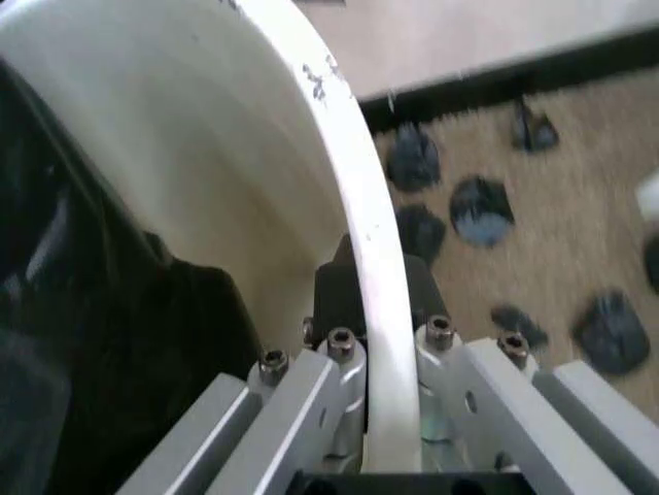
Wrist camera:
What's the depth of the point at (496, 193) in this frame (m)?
~0.384 metres
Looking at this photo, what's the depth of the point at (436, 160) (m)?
~0.414 metres
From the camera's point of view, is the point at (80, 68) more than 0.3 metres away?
no
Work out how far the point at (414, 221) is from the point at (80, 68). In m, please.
~0.334 metres
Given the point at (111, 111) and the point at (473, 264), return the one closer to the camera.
the point at (111, 111)
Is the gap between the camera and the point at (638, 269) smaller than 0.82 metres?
yes
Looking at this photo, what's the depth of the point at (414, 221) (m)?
~0.402 metres
